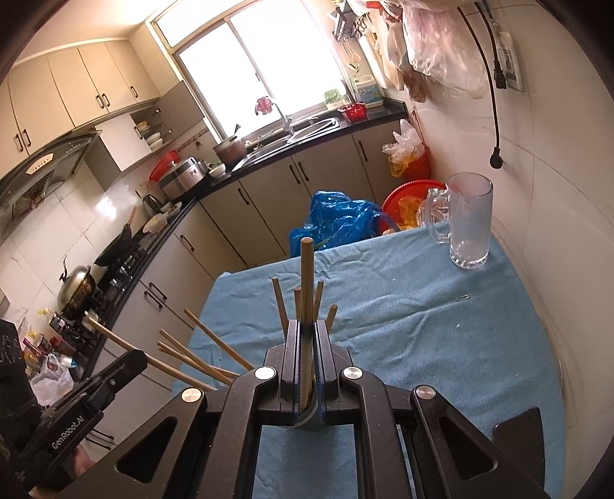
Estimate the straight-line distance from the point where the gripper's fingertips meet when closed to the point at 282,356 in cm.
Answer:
3.7

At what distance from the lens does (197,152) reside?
1726 mm

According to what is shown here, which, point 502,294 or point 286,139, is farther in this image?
point 286,139

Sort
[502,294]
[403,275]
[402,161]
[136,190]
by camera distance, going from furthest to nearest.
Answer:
[136,190], [402,161], [403,275], [502,294]

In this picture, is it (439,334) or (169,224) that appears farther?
(169,224)

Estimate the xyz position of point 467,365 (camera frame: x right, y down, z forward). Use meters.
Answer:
(0.225, 0.138, 0.243)

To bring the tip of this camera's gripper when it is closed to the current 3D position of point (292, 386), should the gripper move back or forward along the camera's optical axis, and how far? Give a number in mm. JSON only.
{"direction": "back", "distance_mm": 54}

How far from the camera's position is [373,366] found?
12.25 inches

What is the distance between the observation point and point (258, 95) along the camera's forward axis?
4.878 feet

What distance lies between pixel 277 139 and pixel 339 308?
1.627m

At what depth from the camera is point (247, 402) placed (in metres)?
0.064

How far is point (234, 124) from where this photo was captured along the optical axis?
1.667 metres

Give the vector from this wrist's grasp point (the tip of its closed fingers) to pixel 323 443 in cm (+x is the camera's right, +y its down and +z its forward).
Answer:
(2.7, 20.7, 12.4)

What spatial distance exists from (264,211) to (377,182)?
748mm

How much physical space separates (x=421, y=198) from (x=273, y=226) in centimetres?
104.4

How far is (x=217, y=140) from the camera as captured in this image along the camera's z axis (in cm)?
168.2

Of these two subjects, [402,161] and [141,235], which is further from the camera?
[141,235]

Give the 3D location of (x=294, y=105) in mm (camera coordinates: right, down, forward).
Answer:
(-65, -1231, 1521)

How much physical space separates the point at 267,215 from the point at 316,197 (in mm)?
706

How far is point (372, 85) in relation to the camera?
1176 mm

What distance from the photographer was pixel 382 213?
27.77 inches

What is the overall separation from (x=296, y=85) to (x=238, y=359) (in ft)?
6.141

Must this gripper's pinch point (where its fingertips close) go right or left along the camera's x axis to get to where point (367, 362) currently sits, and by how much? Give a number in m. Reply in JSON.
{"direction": "right", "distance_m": 0.095}

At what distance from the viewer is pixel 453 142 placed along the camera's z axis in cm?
61.3

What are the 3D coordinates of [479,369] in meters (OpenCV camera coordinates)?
(0.240, 0.141, 0.230)

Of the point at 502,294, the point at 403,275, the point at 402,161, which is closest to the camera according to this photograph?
the point at 502,294

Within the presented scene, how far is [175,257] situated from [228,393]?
134.6 centimetres
